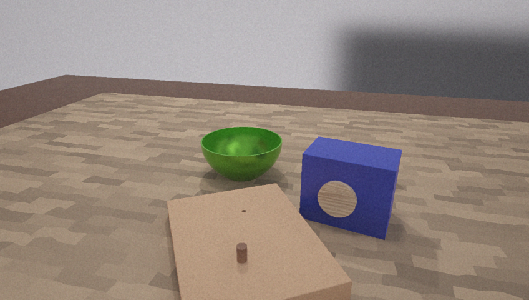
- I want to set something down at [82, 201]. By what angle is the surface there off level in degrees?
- ~0°
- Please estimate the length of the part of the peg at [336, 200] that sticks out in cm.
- ~0.6 cm
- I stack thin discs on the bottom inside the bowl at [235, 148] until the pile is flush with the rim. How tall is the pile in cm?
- ~5.0 cm
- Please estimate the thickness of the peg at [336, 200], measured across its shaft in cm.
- ~4.3 cm
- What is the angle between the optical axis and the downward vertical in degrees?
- ~67°
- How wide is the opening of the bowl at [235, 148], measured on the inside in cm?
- ~11.7 cm
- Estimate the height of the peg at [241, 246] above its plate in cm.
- ~1.6 cm
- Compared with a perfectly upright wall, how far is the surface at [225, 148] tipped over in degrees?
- ~32°
